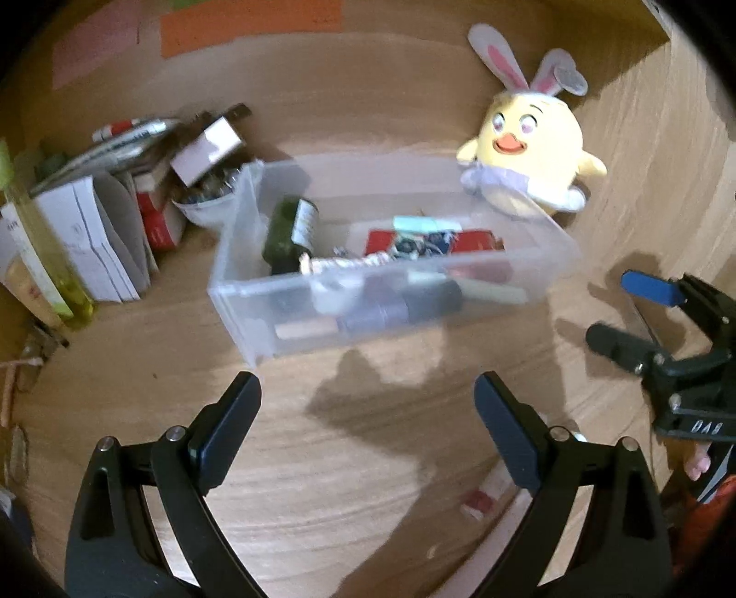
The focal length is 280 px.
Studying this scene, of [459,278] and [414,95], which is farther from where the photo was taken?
[414,95]

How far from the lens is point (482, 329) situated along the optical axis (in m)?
0.21

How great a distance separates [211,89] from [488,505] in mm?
449

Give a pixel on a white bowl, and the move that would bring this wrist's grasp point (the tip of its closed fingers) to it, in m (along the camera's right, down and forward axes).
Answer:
[203, 207], offset (-0.156, -0.120, 0.097)

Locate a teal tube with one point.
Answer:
[425,224]

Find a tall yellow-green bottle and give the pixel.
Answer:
[41,257]

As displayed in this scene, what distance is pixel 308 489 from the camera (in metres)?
0.13

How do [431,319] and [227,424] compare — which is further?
[431,319]

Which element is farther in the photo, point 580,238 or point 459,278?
point 580,238

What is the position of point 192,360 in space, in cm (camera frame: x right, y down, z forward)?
(-13.1, 4.8, 17.8)

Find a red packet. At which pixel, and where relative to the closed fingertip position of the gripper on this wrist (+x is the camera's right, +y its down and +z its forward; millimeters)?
(474, 242), offset (99, -86, 116)

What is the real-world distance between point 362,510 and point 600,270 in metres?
0.39

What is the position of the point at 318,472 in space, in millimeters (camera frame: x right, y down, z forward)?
(-28, 101, 138)

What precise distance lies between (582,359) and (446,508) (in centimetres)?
17.5

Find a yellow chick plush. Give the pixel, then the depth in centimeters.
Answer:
[528, 152], 25.6 centimeters

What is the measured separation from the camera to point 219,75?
21.0 cm

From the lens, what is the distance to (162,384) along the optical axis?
161 mm

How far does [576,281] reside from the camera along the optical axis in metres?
0.26

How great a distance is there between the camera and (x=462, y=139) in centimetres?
36.3

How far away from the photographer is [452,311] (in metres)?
0.20

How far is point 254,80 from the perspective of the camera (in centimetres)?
23.2

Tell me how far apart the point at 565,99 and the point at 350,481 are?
0.50m

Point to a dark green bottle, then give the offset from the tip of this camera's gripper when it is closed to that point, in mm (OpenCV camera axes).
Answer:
(280, 229), offset (-66, -87, 76)
